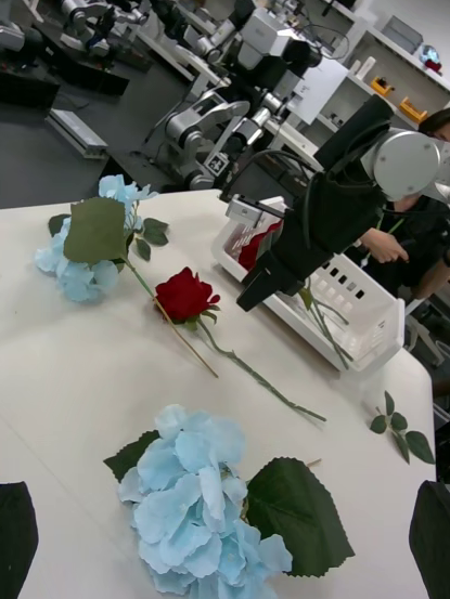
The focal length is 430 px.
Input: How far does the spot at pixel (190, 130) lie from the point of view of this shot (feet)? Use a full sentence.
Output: The picture puts the spot at pixel (190, 130) at a depth of 7.1 feet.
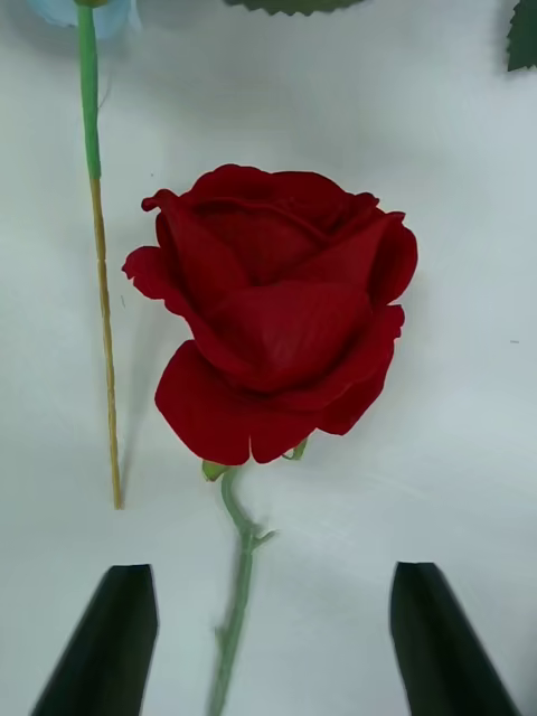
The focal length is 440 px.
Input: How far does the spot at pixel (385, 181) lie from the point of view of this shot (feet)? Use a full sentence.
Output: The picture puts the spot at pixel (385, 181) at a depth of 0.5 feet.
